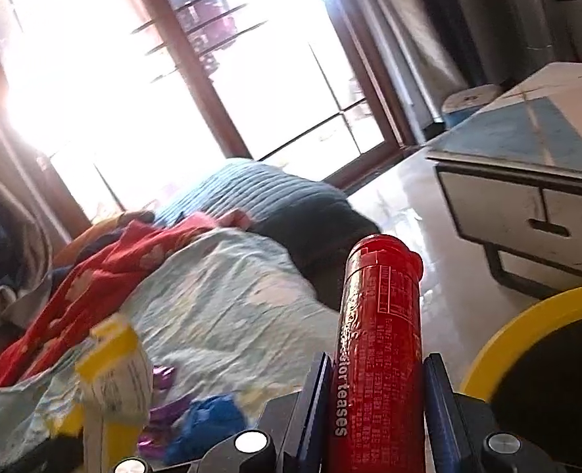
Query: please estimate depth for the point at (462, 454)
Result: 0.068 m
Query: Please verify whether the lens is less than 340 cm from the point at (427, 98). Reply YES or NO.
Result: YES
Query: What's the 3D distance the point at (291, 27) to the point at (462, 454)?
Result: 2.089 m
